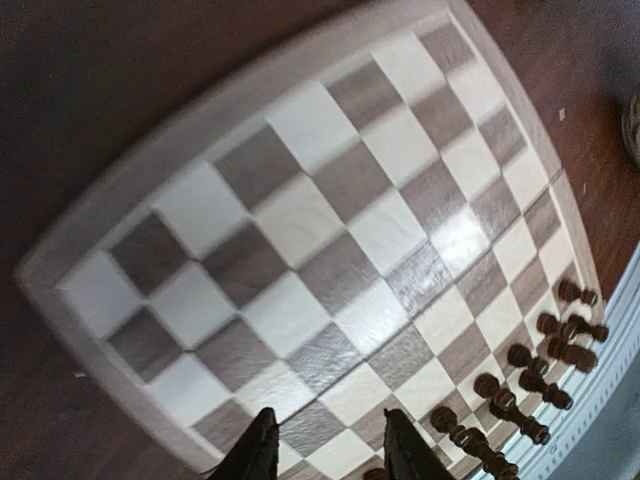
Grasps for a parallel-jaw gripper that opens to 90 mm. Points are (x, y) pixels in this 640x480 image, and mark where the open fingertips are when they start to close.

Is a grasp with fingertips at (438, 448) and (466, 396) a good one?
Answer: Yes

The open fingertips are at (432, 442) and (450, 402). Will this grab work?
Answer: Yes

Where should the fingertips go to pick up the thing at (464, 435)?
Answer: [[438, 447], [467, 398]]

